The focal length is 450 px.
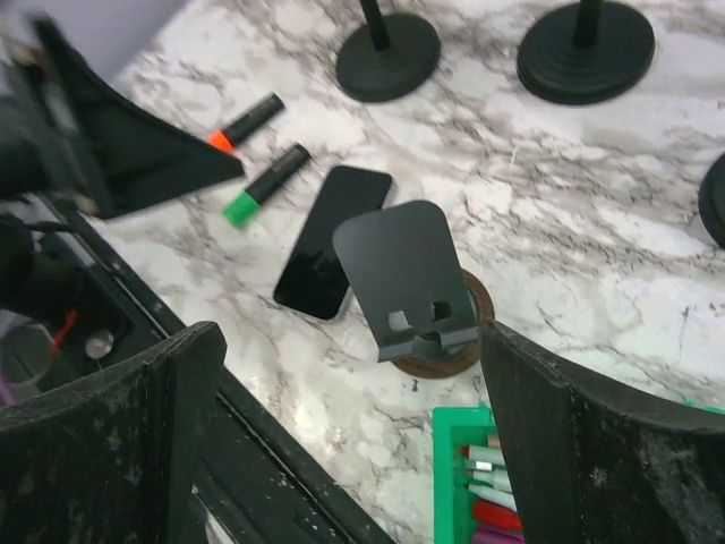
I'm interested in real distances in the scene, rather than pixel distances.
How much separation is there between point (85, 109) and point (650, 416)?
0.878 ft

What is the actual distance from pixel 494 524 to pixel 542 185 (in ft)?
0.847

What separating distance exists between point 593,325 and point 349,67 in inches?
13.48

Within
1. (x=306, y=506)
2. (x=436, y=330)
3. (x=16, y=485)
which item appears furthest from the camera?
(x=306, y=506)

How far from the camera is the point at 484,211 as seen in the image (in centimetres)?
37.6

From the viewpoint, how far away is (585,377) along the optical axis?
0.093 metres

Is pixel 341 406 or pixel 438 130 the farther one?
pixel 438 130

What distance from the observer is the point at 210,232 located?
0.456 meters

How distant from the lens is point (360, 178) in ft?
1.353

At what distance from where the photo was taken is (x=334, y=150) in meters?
0.448

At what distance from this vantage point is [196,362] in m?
0.126

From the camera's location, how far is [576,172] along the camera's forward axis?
36.4cm

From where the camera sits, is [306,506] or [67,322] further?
[67,322]

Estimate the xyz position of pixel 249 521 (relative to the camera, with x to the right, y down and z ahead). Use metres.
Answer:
(-0.089, 0.190, 0.339)

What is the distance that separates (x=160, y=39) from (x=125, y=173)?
0.492 m

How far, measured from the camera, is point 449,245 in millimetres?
257

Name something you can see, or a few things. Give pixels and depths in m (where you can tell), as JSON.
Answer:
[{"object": "stand", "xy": [408, 272], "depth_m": 0.269}, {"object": "phone", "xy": [329, 243]}, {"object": "orange marker", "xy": [244, 120], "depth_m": 0.483}]

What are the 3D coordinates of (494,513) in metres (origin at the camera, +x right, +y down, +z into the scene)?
(0.082, 0.152, 0.281)
